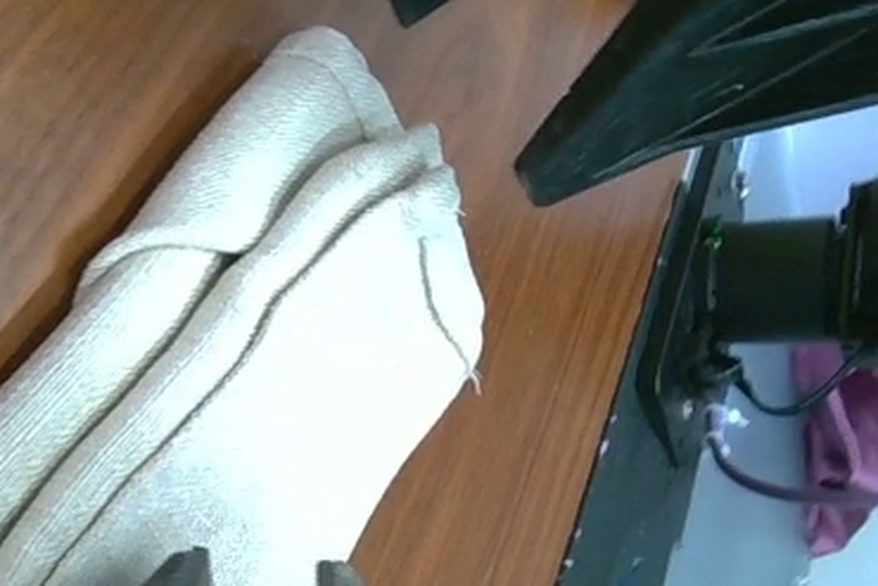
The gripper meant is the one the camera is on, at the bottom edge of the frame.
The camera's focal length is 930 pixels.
approach-axis distance from fingertips to the cloth at (x=252, y=359) - 40 millimetres.
the cloth at (x=252, y=359) sideways correction - Left 2 millimetres.
